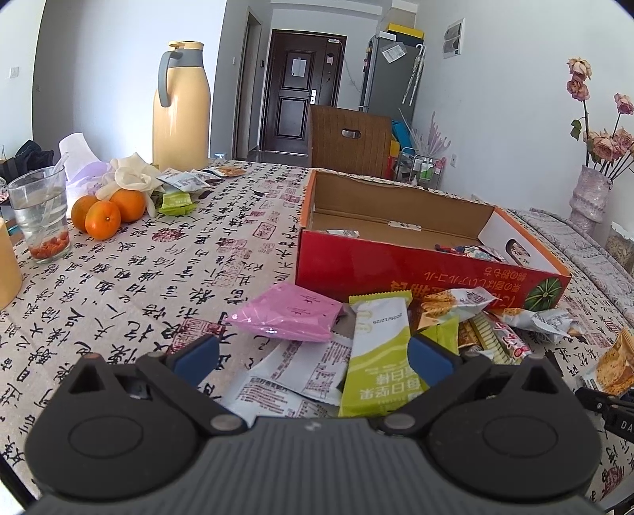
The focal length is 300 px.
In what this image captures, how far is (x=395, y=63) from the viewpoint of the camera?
2468mm

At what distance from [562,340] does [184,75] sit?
31.37 inches

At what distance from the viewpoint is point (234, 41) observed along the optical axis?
7.765 ft

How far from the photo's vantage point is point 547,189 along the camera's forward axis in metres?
0.934

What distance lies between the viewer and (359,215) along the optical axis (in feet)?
1.510

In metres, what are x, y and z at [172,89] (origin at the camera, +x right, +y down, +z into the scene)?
(-0.297, -0.366, 0.493)

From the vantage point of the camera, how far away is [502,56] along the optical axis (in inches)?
44.34

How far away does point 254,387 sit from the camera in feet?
0.559

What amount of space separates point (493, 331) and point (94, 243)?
1.470 feet

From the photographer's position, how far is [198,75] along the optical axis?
517 mm

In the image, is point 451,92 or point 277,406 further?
point 451,92

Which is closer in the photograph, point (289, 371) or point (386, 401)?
point (386, 401)

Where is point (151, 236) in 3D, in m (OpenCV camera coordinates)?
(-0.210, -0.036, 0.342)

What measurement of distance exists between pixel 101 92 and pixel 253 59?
2.076 meters

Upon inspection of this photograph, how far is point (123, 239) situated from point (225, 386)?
0.855 ft

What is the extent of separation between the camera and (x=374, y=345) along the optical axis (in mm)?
195

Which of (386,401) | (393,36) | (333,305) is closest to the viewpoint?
(386,401)

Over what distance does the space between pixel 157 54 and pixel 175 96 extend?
8.308 ft

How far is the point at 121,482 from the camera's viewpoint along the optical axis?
34 mm

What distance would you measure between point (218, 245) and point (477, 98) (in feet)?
6.374

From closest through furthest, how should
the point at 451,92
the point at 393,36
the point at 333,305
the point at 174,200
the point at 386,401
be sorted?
the point at 386,401, the point at 333,305, the point at 174,200, the point at 451,92, the point at 393,36

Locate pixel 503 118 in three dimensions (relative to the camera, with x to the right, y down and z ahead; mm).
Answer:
(1033, -792, 1229)

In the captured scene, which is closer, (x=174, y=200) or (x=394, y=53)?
(x=174, y=200)
